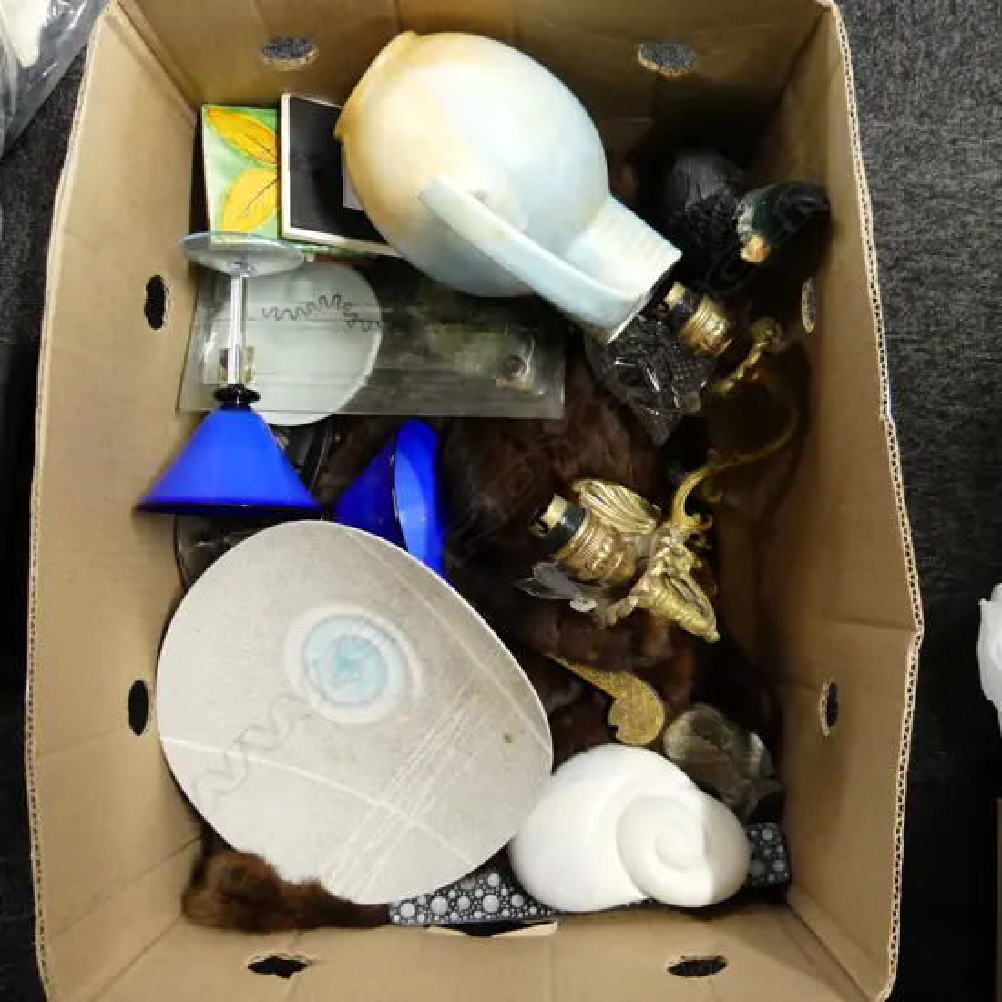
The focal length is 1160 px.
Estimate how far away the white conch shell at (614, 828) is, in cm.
65.5
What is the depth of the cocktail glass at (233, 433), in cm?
67.0
